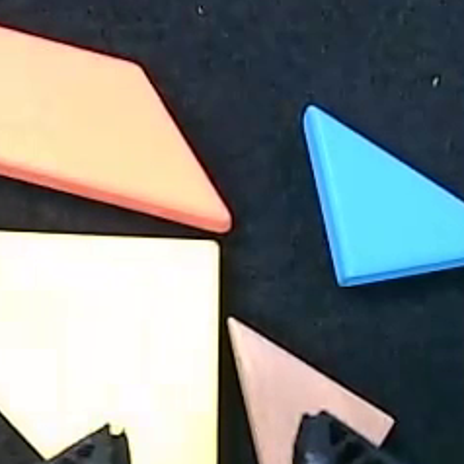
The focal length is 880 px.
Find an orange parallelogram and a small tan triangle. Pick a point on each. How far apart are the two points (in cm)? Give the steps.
Orange parallelogram: at (59, 114), depth ≈ 16.5 cm
Small tan triangle: at (281, 396), depth ≈ 15.9 cm
Difference across the image ≈ 6.6 cm
Depth difference = 16.5 − 15.9 = 0.6 cm
Straight-line distance = √(difference across the image² + depth difference²) = √(6.6² + 0.6²) = 6.6 cm
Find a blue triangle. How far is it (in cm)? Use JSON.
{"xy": [388, 203], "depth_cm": 16.3}
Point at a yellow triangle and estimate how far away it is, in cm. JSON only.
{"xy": [78, 330], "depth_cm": 15.9}
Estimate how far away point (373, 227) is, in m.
0.162
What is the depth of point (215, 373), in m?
0.159
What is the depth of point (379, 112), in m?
0.175
